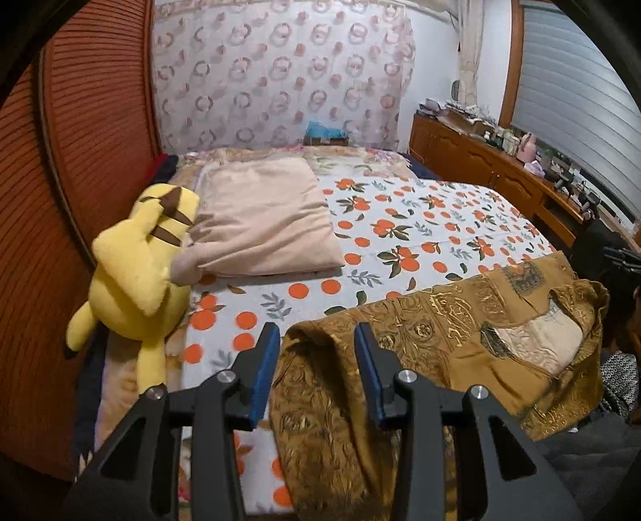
Question: Kindly provide the distance between the spot at column 246, row 461 and the folded beige cloth seen at column 265, row 217. Write "none" for anything that's not in the picture.
Answer: 25.7 cm

Question: Order the spot at column 449, row 175 and the spot at column 230, row 158 by distance to the camera: which is closest?
Answer: the spot at column 230, row 158

Question: At which pixel can you see the yellow plush toy, and how far away, in cm? Write "none" for anything that's not in the picture.
Answer: column 132, row 281, 33.3 cm

